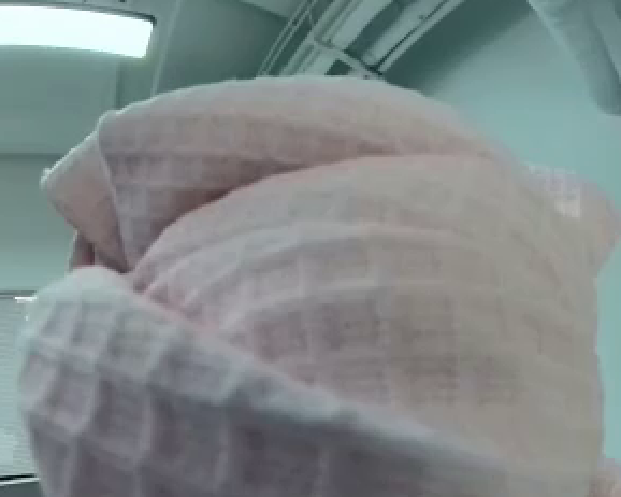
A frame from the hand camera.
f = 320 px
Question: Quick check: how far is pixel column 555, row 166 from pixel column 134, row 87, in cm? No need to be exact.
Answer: Roughly 237 cm.

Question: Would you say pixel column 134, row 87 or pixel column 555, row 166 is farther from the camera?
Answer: Pixel column 134, row 87.

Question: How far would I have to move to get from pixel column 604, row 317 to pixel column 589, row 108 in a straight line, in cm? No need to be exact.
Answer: Roughly 74 cm.

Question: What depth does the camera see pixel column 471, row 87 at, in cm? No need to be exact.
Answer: Roughly 140 cm.

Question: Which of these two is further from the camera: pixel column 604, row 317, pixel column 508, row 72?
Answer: Pixel column 508, row 72.

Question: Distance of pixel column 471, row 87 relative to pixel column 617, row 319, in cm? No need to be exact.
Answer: Roughly 117 cm.

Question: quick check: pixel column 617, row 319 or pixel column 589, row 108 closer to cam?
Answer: Pixel column 617, row 319.

